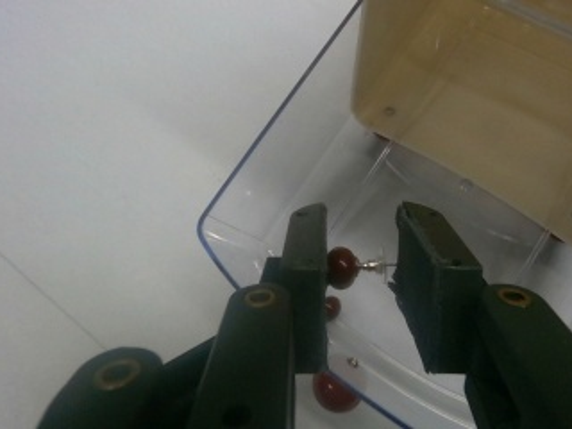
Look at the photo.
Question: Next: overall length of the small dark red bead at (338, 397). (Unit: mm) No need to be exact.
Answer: 15 mm

